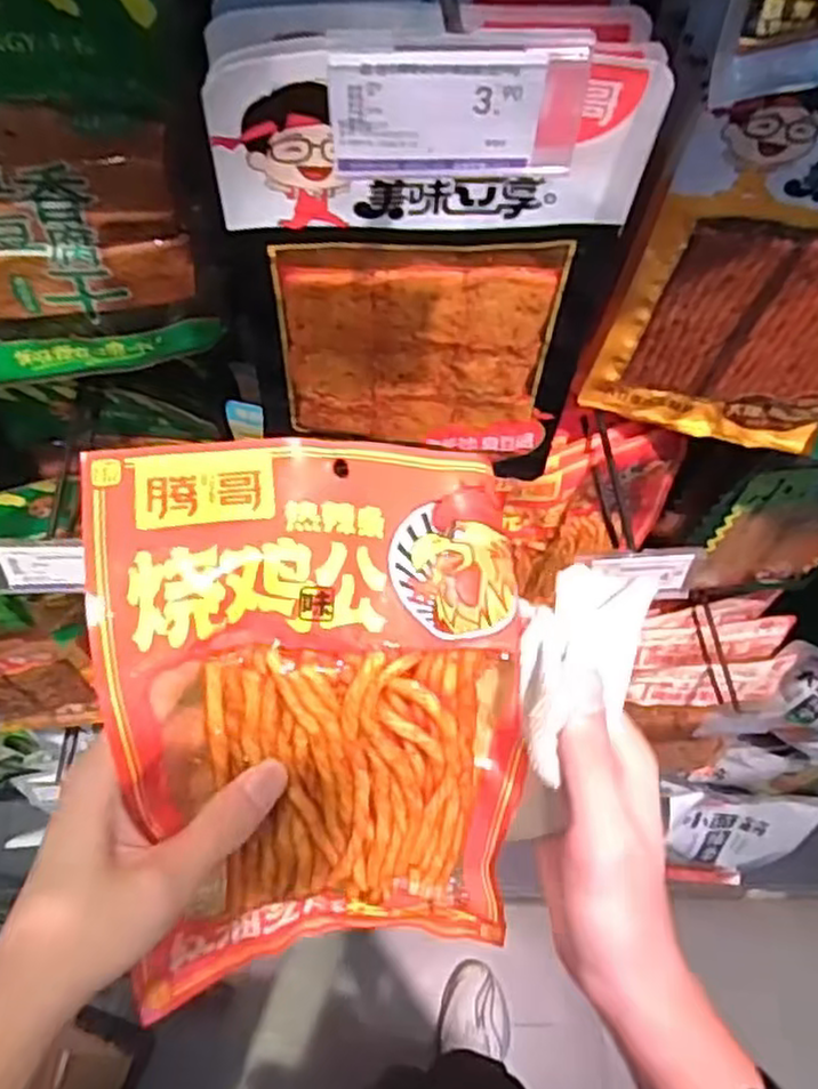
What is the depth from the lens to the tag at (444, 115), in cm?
25.6
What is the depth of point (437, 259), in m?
0.392
